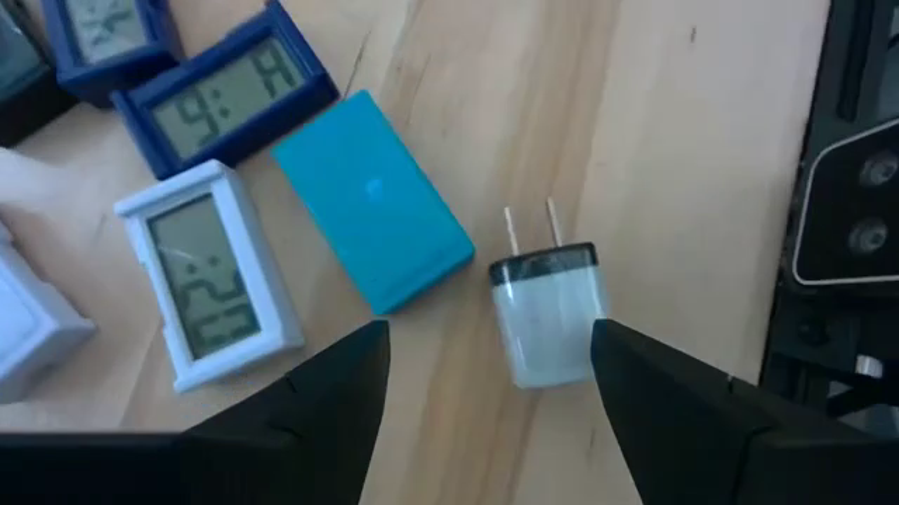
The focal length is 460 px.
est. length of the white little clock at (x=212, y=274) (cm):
6.2
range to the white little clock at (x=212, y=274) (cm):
13.5
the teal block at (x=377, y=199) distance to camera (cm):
13.4
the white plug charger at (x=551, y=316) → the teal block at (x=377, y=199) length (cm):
6.0
